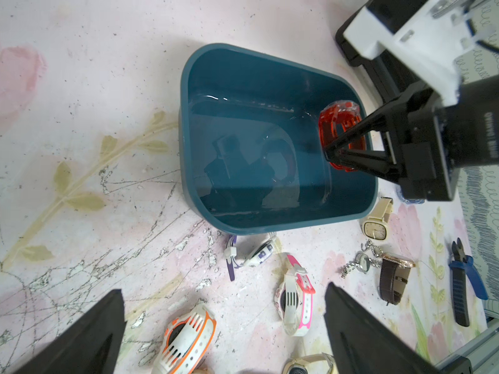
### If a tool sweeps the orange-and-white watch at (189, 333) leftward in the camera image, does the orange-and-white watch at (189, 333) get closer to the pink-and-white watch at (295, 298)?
no

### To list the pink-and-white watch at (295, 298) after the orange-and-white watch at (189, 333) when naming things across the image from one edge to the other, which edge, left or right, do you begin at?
left

